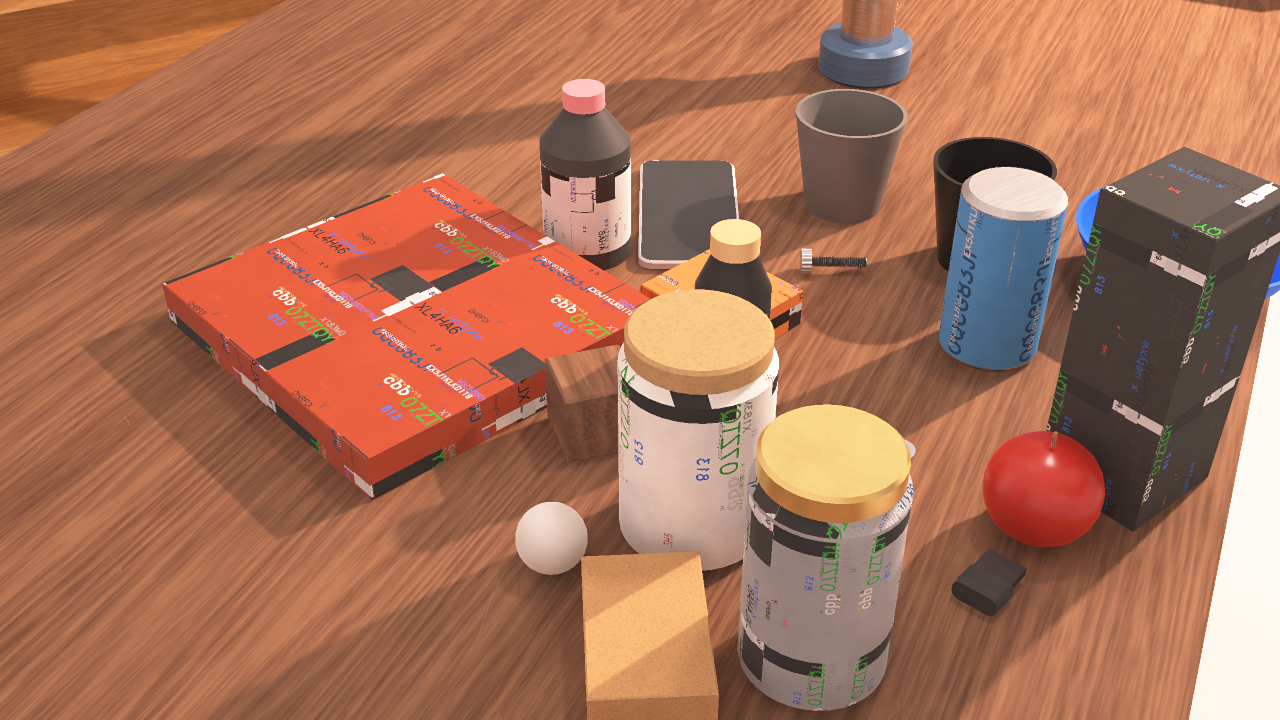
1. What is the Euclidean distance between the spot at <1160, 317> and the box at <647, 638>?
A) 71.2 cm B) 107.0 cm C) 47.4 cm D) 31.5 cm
D
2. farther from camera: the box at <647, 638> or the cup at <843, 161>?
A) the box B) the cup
B
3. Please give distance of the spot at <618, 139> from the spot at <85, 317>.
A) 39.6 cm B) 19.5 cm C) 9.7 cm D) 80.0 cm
A
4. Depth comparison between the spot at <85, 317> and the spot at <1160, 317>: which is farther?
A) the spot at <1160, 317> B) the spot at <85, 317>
B
